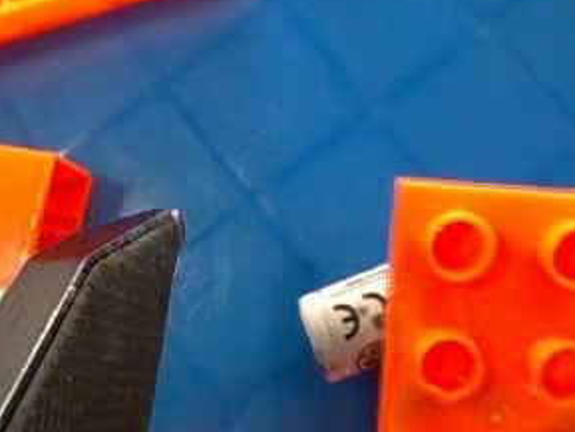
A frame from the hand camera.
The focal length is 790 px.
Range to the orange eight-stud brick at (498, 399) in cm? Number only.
10.0
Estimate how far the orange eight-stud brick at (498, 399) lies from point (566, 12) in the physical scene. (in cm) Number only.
7.2
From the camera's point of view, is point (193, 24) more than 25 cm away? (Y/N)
N
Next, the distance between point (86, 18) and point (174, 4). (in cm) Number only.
1.6
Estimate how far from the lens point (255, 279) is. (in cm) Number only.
13.1
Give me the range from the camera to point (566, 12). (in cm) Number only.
13.4
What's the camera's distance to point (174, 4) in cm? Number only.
14.0
